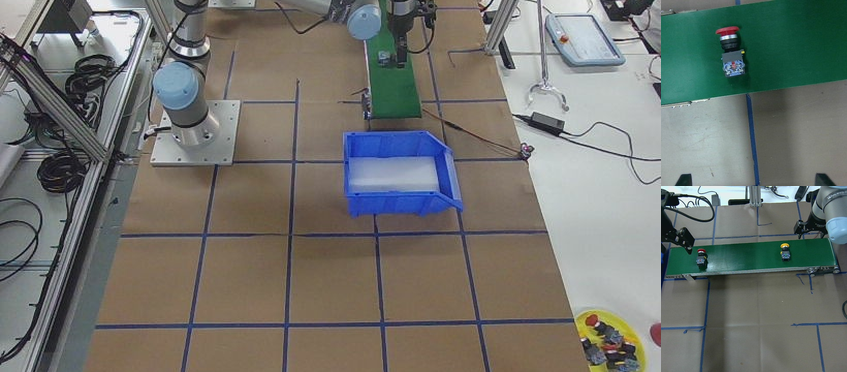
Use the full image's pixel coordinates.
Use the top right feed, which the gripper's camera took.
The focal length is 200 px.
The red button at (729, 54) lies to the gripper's left.
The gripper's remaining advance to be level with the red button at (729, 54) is 185 mm.
